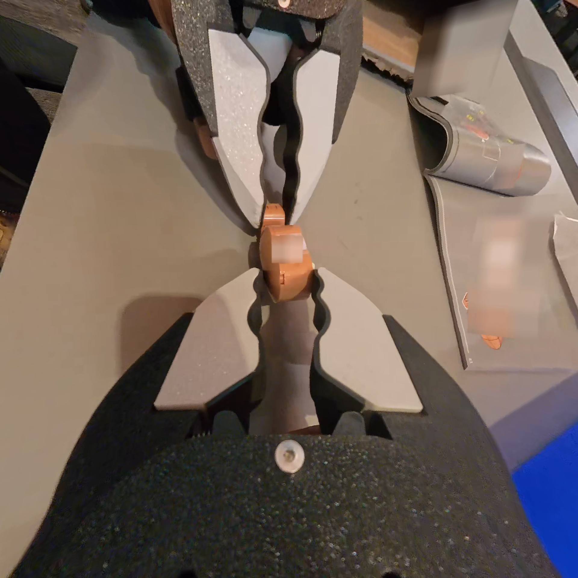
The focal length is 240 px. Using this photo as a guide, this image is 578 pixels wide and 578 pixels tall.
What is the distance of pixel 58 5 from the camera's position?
3.877 feet

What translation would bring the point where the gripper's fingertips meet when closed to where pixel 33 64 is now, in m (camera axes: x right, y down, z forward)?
(-0.295, -0.250, 0.136)

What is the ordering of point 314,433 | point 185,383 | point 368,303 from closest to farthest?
point 185,383, point 368,303, point 314,433

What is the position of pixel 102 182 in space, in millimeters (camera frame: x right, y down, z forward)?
(-122, -70, 159)

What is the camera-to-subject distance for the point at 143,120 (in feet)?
0.594

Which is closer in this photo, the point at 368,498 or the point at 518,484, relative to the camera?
the point at 368,498

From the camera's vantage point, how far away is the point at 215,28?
108mm

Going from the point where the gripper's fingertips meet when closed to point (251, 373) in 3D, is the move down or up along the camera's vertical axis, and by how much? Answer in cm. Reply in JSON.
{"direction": "down", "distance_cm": 3.4}

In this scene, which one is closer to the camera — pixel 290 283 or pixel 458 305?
pixel 290 283

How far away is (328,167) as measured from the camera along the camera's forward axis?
21.9 cm

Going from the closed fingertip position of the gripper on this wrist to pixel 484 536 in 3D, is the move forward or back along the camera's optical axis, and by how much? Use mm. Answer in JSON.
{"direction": "back", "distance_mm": 104}

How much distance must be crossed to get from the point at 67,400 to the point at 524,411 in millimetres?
311

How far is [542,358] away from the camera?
21.8 cm

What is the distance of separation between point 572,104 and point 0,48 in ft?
2.760

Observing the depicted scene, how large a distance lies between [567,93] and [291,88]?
64.2 centimetres

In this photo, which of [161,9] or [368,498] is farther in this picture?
[161,9]

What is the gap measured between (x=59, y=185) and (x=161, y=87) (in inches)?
4.52

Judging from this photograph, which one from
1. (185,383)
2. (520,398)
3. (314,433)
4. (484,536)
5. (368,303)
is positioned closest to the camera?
(484,536)

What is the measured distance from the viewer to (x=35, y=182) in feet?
0.481

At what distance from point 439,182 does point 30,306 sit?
1.091 feet

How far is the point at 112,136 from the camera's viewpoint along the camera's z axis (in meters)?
0.170

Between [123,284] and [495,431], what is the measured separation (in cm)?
27.8

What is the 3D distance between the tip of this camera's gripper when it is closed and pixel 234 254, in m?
0.047

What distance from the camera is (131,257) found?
5.88 inches

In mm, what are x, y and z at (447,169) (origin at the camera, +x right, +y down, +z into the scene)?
(152, -115, 233)

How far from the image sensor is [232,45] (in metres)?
0.112

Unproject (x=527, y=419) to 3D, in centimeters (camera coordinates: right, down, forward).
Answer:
(19.1, 10.4, 19.4)
